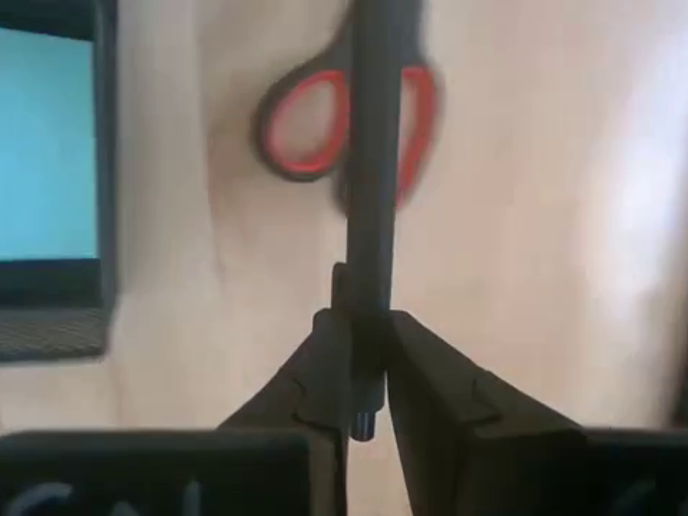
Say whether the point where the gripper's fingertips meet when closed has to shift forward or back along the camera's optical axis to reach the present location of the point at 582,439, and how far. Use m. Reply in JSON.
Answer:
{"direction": "back", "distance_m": 0.072}

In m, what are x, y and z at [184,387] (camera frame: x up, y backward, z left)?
(-0.056, -0.197, 0.069)

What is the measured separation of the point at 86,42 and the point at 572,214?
0.752 feet

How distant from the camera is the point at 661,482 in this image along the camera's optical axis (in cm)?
3.7

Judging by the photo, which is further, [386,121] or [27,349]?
[27,349]

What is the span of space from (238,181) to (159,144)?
0.032 metres

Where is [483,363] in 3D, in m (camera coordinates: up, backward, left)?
(-0.056, -0.253, -0.073)

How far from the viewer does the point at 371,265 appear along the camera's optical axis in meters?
0.093

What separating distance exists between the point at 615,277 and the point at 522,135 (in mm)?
106

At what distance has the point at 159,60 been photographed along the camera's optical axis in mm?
161

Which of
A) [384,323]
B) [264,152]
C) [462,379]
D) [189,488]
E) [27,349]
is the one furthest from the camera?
[264,152]

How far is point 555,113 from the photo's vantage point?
8.89 inches

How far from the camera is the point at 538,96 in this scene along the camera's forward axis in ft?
0.722

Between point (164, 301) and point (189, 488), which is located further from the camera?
point (164, 301)

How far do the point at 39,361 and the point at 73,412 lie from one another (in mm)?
57

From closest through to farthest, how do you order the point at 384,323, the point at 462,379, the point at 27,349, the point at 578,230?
the point at 462,379 → the point at 384,323 → the point at 27,349 → the point at 578,230

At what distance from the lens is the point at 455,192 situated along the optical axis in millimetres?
218

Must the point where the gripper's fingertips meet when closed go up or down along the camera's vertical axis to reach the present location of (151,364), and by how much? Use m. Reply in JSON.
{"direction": "down", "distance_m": 0.026}

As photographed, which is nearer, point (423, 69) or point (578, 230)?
point (423, 69)

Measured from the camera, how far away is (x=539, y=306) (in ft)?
0.836

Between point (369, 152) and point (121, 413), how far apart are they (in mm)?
166

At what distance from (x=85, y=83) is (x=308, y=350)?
0.436ft

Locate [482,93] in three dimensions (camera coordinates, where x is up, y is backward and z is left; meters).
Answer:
(0.072, -0.209, -0.060)

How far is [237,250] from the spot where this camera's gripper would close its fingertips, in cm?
9.5

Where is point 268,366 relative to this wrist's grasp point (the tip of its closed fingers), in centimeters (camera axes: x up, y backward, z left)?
(-3.0, -9.9, 3.7)

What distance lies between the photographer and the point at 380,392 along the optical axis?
9.6cm

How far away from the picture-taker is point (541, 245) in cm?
24.4
